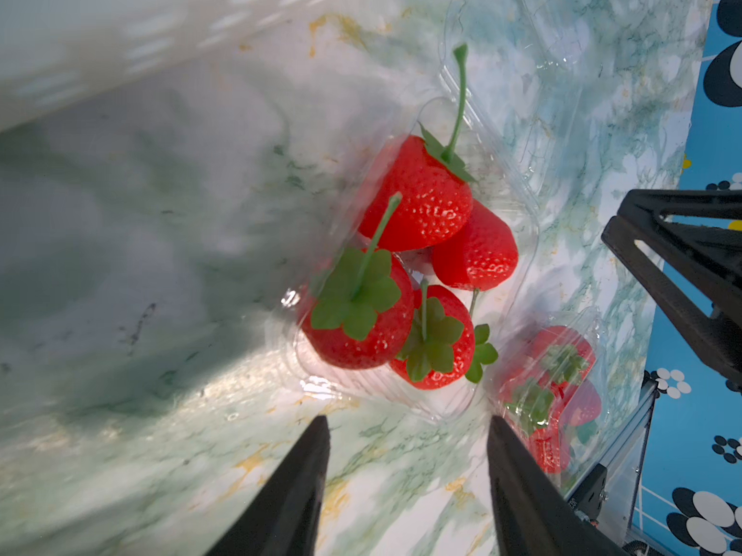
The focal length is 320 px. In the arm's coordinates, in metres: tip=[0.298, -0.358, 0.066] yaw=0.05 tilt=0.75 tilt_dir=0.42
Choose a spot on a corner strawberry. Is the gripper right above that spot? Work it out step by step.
Corner strawberry: at (356, 325)
Spot straight below the gripper: (321, 362)
Error right in the image ≈ 0.000 m
Error up in the image ≈ 0.025 m
Image right, in the arm's axes = (cos(yaw), sin(yaw)) = (cos(0.05), sin(0.05)) = (0.999, 0.050)
Image up, in the arm's axes = (-sin(yaw), cos(yaw)) = (-0.050, 0.999)
Move = error right · image right + error up · image up = 0.000 · (0.999, 0.050) + 0.025 · (-0.050, 0.999) = (-0.001, 0.025) m
Target = tip + move = (0.298, -0.358) + (-0.001, 0.025) = (0.297, -0.333) m
Distance to move = √((-0.001)² + 0.025²) = 0.025 m
Lined up (within 0.02 m)? 0.025 ≥ 0.02, so no
